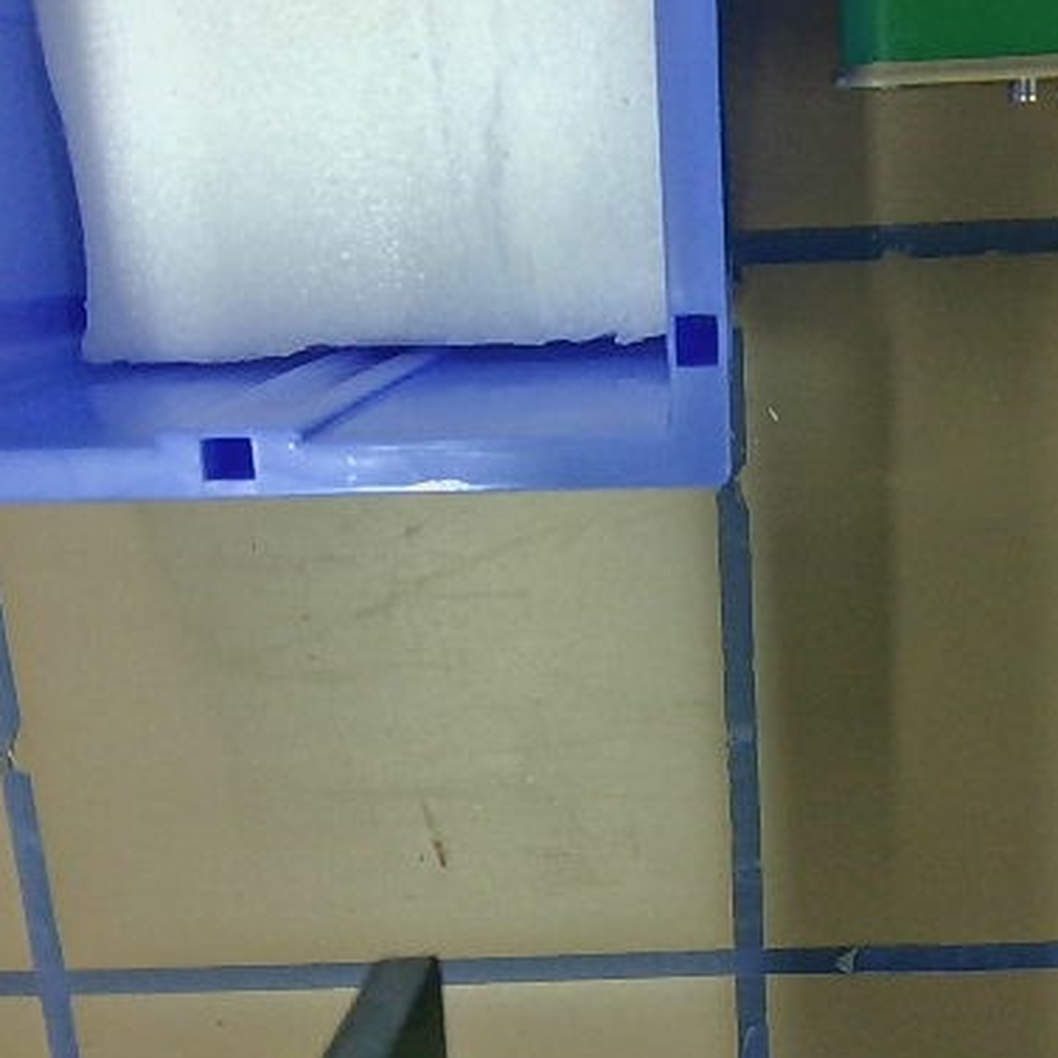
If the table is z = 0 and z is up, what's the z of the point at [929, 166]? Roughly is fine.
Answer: 0 inches
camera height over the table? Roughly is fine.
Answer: 16 inches
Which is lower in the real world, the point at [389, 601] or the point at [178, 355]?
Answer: the point at [389, 601]
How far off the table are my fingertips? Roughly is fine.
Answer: 10 inches
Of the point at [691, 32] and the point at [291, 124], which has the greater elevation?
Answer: the point at [691, 32]
